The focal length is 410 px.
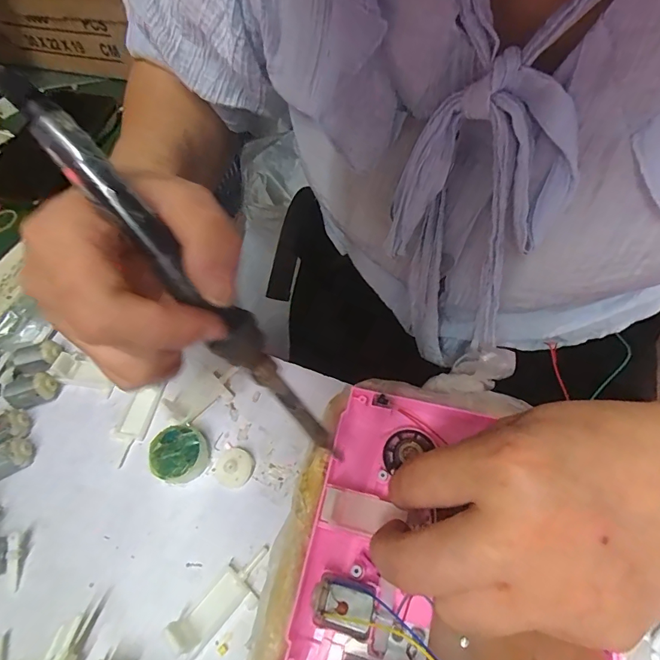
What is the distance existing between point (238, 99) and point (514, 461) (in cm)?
28.7

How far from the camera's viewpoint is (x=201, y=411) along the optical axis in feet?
0.913

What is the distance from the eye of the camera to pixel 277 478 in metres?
0.254

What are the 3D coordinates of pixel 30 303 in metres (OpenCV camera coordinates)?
(-0.239, -0.022, 0.327)

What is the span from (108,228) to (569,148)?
0.196 meters

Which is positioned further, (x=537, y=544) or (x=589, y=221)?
(x=589, y=221)

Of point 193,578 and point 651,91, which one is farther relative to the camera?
point 193,578

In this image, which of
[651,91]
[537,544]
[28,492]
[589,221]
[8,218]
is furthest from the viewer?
[8,218]

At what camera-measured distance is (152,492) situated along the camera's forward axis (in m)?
0.256

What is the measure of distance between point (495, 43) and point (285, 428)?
0.232m

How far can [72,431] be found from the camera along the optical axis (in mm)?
280

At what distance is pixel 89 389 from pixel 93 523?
9.1 centimetres

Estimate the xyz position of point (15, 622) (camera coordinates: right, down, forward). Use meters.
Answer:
(-0.170, 0.157, 0.225)

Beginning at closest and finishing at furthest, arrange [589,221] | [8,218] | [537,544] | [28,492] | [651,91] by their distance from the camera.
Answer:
[537,544]
[651,91]
[589,221]
[28,492]
[8,218]

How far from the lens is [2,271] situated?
34.0 centimetres

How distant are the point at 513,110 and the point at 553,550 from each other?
169mm

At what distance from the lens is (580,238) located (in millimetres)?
211

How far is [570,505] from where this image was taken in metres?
0.135

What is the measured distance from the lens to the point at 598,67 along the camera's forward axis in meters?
0.160

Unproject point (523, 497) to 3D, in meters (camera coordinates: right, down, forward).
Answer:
(0.065, 0.056, 0.138)

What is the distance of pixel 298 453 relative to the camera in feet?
0.857
